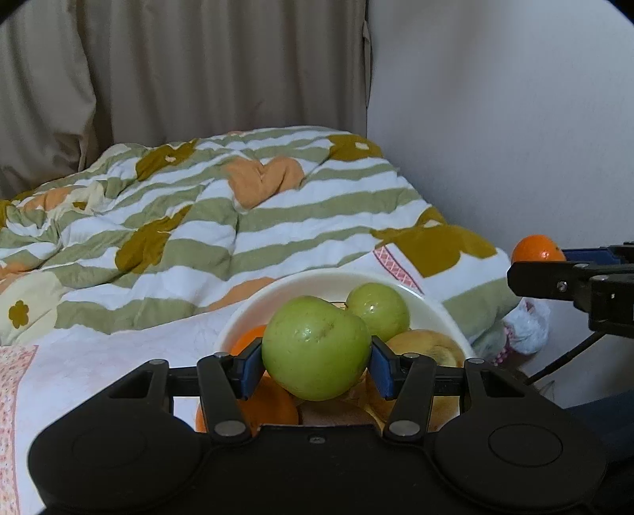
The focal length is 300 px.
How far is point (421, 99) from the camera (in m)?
0.798
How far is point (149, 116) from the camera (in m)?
0.953
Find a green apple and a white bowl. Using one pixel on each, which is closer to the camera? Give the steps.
Green apple: pixel (316, 346), depth ≈ 11.9 cm
White bowl: pixel (331, 285), depth ≈ 26.6 cm
Comparison: 11.9 < 26.6
Answer: green apple
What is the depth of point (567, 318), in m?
0.507
